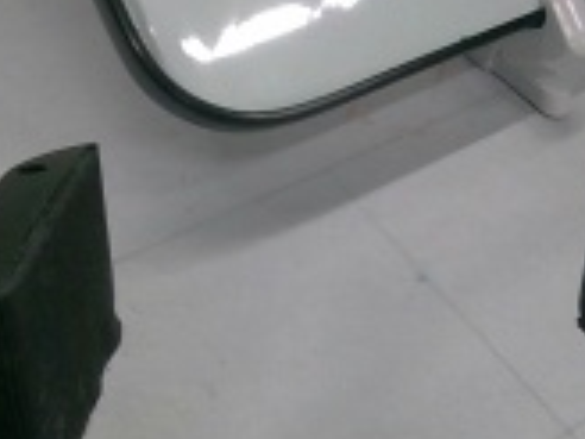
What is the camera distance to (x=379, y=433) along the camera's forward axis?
0.163 m

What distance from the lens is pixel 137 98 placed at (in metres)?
0.228

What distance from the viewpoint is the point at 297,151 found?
21.8 centimetres

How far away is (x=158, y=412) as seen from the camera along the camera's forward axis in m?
0.163

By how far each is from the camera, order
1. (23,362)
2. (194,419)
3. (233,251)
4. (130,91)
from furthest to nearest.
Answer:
(130,91) → (233,251) → (194,419) → (23,362)

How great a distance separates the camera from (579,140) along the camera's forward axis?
228 mm

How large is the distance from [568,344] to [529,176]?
0.055 meters

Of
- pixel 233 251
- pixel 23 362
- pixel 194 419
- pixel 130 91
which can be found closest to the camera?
pixel 23 362

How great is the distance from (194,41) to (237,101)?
16 millimetres

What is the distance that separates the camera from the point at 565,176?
218 millimetres

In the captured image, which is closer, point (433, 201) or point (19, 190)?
point (19, 190)

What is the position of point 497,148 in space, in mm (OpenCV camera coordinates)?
(59, -20, 224)

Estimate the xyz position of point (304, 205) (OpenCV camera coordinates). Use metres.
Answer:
(0.003, -0.003, 0.204)

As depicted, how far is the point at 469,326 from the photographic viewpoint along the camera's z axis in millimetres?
183

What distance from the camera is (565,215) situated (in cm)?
20.9

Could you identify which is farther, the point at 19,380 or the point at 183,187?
the point at 183,187

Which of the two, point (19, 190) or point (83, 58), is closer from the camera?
point (19, 190)

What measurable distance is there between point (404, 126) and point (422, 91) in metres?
0.018

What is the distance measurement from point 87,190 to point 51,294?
2.1cm

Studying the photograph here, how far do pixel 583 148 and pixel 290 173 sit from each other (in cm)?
8.7

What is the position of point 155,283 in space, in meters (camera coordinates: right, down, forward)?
(-0.033, 0.016, 0.185)

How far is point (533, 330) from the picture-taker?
18.3 centimetres

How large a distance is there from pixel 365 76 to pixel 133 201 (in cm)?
6.7
